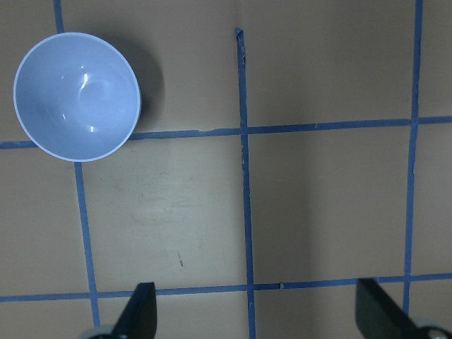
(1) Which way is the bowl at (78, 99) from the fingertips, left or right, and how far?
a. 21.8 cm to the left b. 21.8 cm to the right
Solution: a.
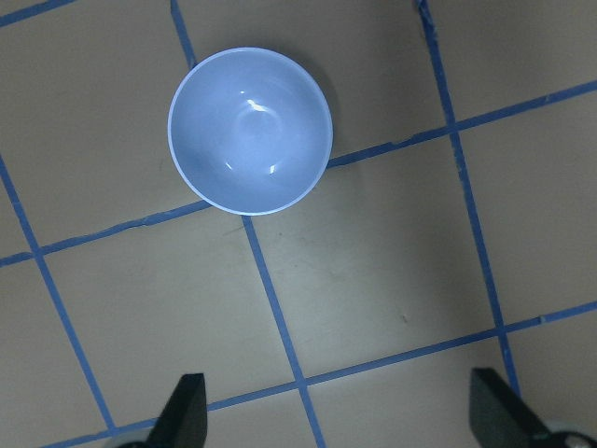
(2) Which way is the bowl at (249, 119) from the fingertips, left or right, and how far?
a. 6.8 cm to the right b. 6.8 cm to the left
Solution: b.
